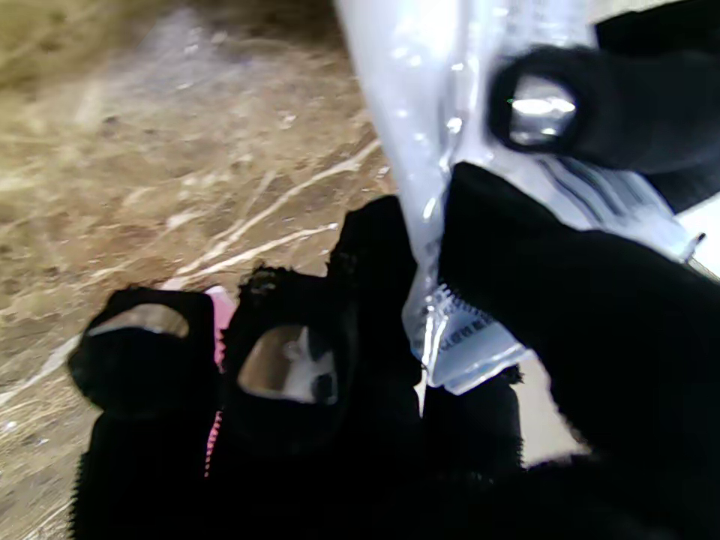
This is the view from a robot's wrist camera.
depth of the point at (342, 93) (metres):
0.164
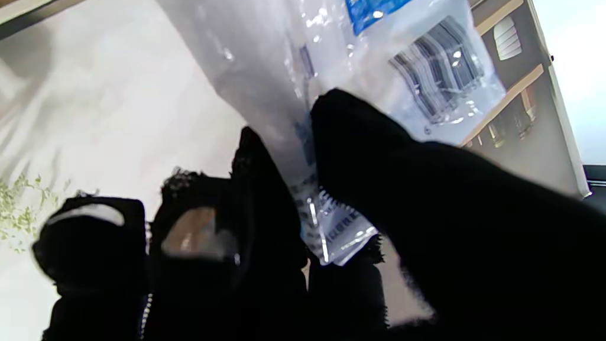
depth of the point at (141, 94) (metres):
0.534
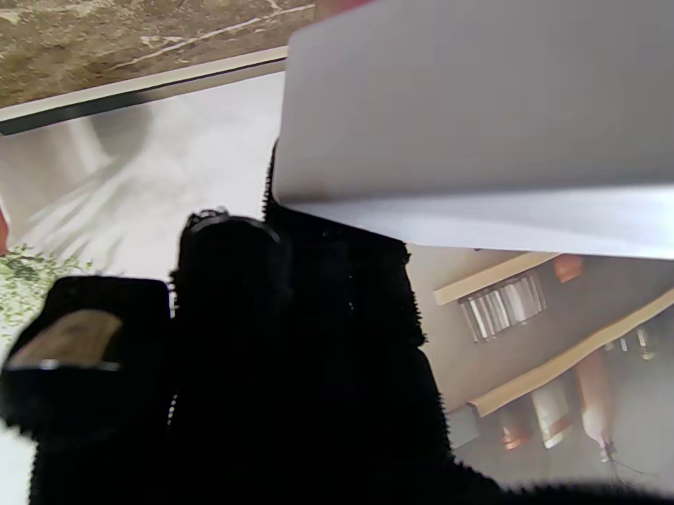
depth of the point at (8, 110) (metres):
0.425
